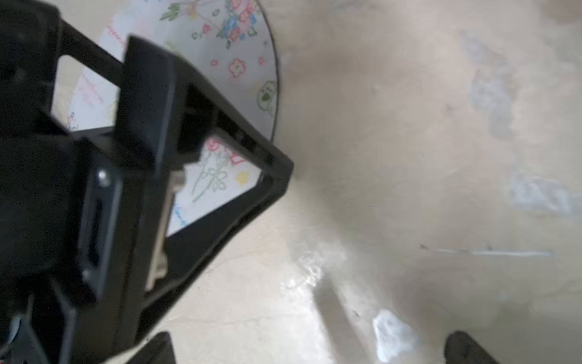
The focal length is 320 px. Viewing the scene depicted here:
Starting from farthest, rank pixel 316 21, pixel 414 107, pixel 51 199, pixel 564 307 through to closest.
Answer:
pixel 316 21 > pixel 414 107 > pixel 564 307 > pixel 51 199

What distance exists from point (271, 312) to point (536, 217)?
111 mm

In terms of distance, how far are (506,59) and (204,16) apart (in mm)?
157

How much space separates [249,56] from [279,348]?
5.26 inches

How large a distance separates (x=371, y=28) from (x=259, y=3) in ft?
0.217

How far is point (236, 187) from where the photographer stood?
163mm

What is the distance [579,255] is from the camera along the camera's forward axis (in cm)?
9.6

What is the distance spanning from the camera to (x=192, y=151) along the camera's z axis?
74 mm

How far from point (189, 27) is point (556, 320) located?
21.4 centimetres

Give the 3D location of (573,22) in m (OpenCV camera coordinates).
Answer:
(0.097, -0.051, 0.102)

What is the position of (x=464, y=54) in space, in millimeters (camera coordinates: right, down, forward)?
(67, -46, 118)

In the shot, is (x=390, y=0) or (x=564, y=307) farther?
(x=390, y=0)

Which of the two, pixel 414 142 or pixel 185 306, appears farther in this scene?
pixel 185 306

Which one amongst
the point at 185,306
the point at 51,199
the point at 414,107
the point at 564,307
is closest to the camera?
the point at 51,199

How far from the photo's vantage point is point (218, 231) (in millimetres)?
99

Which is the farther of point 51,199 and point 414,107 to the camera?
point 414,107

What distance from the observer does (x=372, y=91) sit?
0.439 ft

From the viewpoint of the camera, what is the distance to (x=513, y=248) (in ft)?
0.344

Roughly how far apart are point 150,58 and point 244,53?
11.0 cm

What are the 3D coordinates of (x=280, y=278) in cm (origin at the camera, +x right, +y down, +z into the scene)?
(-0.4, 4.1, 14.7)

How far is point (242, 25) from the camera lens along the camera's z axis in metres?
0.172

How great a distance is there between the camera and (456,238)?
11.4 cm

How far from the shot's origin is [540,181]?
0.338 feet
